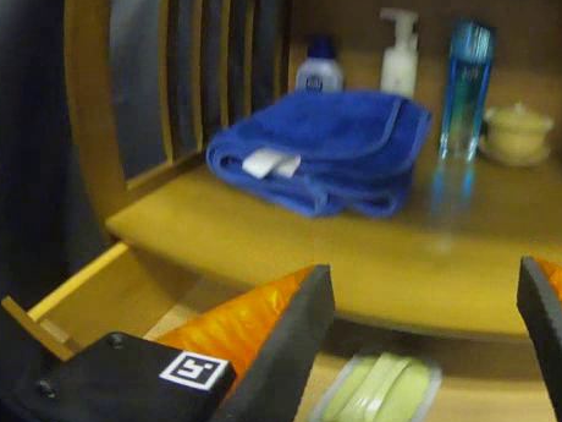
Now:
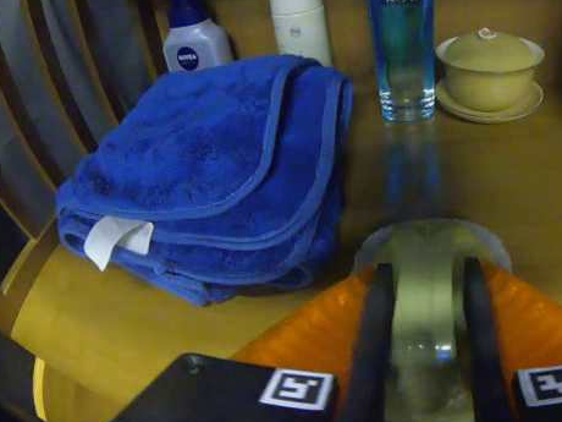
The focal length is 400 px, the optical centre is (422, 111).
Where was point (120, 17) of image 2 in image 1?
[271, 41]
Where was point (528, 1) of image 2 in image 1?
[551, 92]
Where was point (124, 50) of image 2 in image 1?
[268, 64]
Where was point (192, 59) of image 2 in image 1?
[317, 85]
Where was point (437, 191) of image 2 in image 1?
[468, 201]
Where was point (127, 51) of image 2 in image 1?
[270, 66]
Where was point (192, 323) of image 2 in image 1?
[303, 226]
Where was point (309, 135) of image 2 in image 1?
[409, 134]
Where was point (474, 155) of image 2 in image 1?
[497, 179]
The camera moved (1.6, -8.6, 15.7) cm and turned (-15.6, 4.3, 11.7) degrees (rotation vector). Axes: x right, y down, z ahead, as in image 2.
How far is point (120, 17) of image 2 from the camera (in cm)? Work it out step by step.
Match in image 1: (271, 41)
Lens distortion: too large to triangulate
Depth ≈ 28.7 cm
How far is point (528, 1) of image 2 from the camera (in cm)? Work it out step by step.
Match in image 1: (551, 92)
Lens distortion: too large to triangulate
Depth ≈ 34.3 cm
